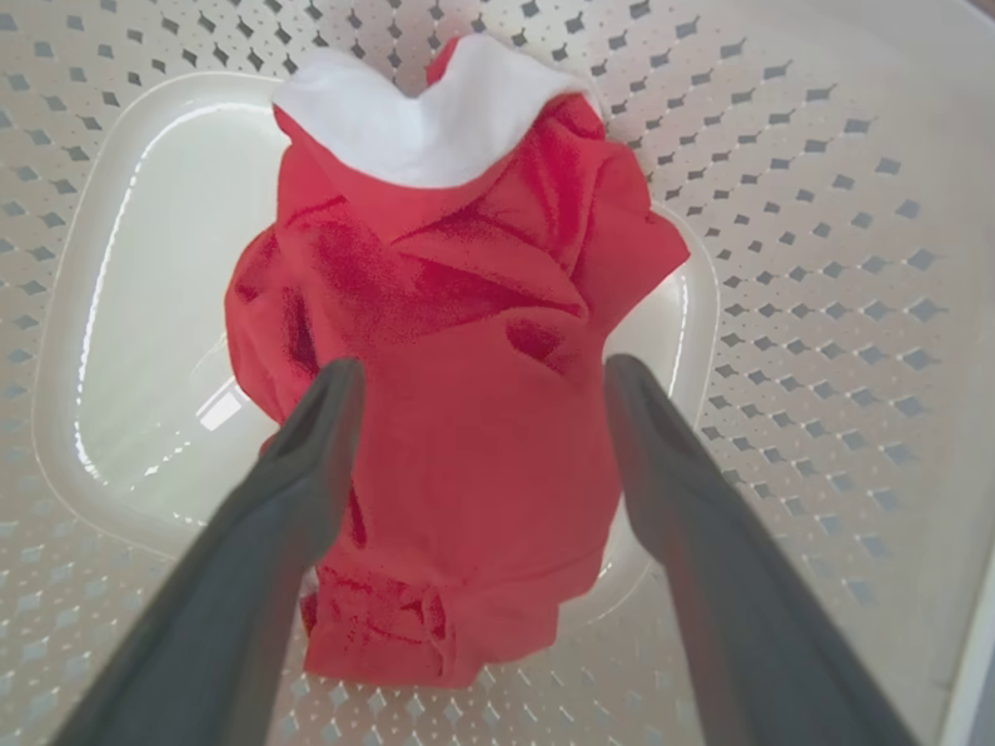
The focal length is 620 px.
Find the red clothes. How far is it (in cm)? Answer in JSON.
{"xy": [451, 282], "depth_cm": 18.8}
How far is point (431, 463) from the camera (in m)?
0.186
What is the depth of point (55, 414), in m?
0.229
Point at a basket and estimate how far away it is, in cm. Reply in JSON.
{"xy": [951, 217], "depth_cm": 15.0}
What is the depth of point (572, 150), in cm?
19.4
